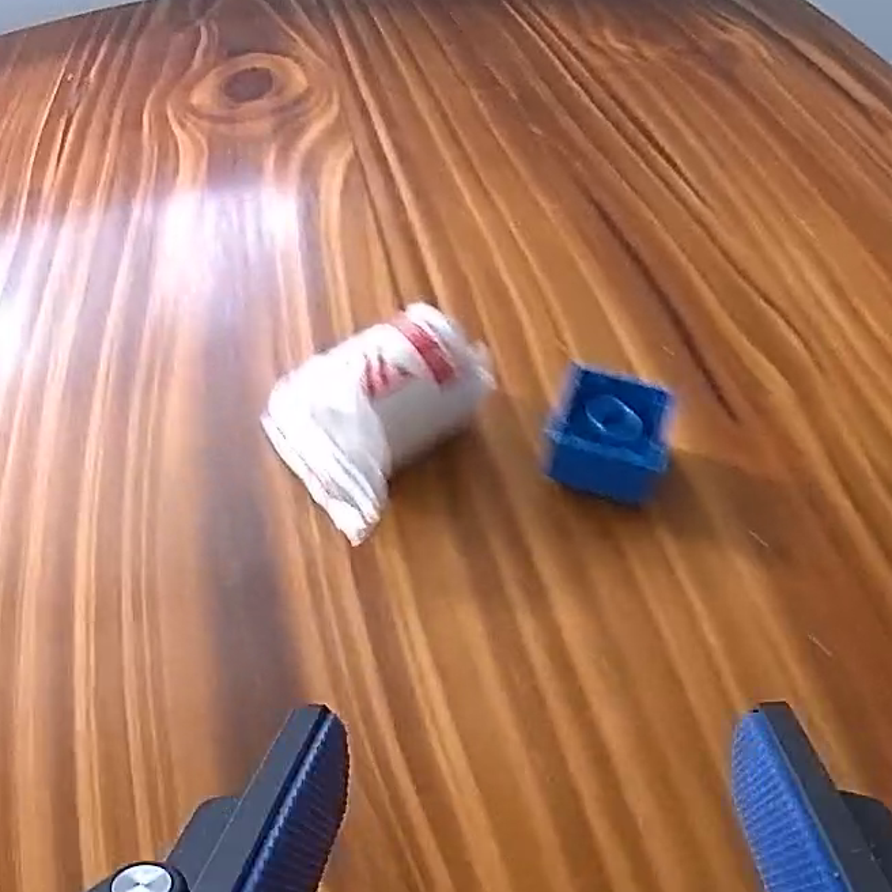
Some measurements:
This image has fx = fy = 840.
Input: If my eyes are on the blue plastic block at (609,433) and I'm where the camera is, should I glance right or left to spot the crumpled white packet at (377,407)?
Output: Left
Input: A gripper sweeps horizontally across the image from the left edge to the right edge. Which does it pass first, the blue plastic block at (609,433) or the crumpled white packet at (377,407)?
Output: The crumpled white packet
